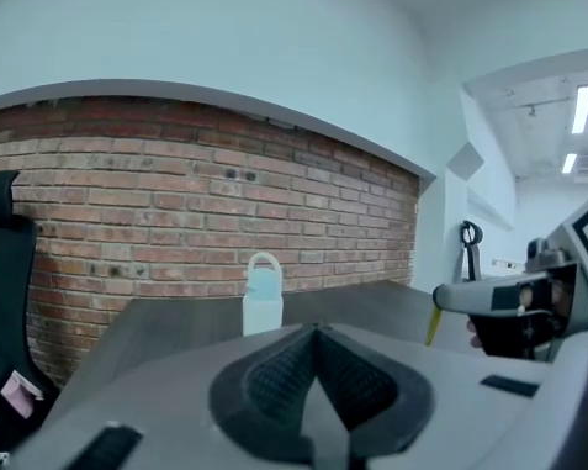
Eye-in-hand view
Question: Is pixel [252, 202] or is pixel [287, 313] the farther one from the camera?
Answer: pixel [252, 202]

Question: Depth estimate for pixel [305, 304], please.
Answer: 63.5 cm

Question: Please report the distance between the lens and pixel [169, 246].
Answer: 56.3 cm

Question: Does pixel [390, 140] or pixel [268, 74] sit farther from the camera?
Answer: pixel [390, 140]

